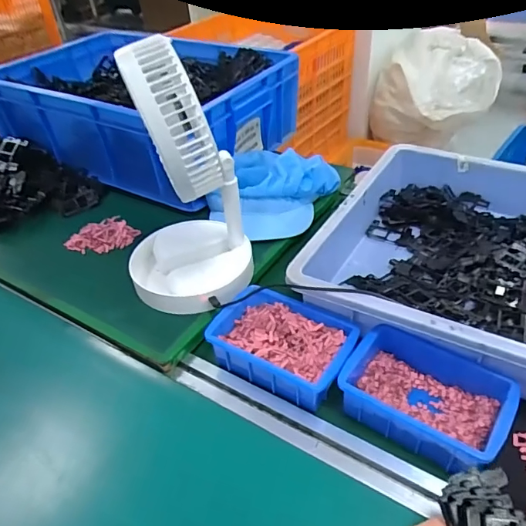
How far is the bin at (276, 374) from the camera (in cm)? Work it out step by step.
Edges: (219, 311), (340, 371)
Real size ≈ 15.1 cm
Apparent size = √((340 − 219)² + (371 − 311)²) = 135 px
Focal length ≈ 450 px
Distance = focal length × real size / apparent size = 450 × 15.1 / 135 = 50.3 cm
